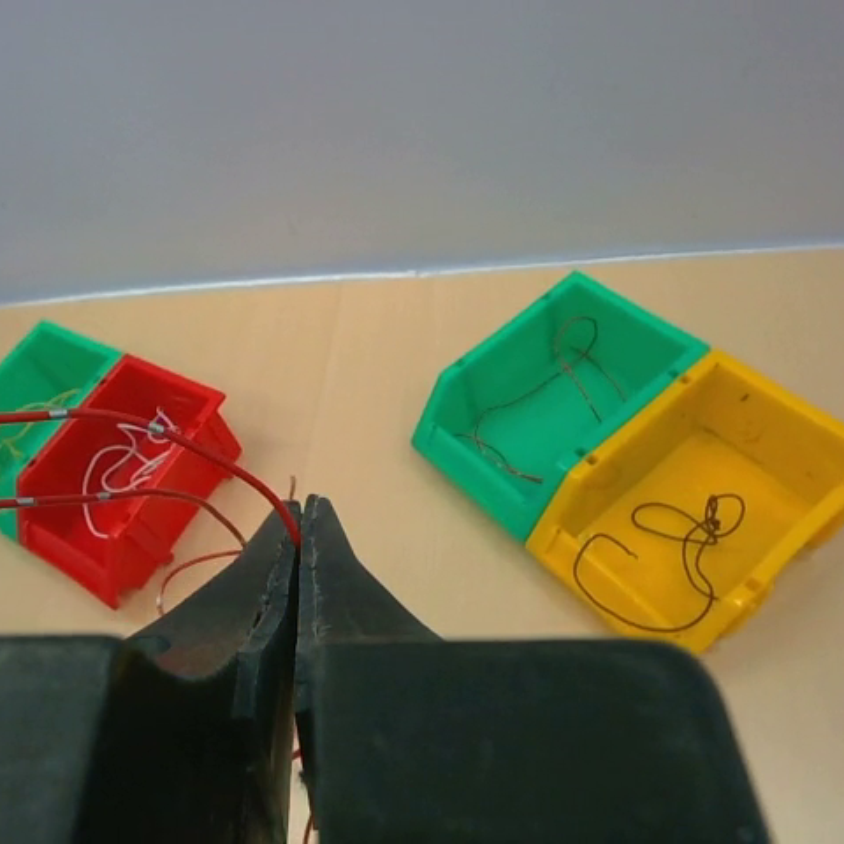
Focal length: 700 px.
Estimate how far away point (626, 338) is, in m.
0.523
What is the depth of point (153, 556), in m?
0.548
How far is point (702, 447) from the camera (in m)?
0.504
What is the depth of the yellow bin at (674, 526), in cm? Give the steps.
True size ≈ 18.4 cm
Edges: (595, 609), (803, 401)
Size in pixels = sqrt((803 - 595)^2 + (609 - 401)^2) = 294 px
Distance = focal length * true size / size in pixels = 700 * 18.4 / 294 = 43.8 cm
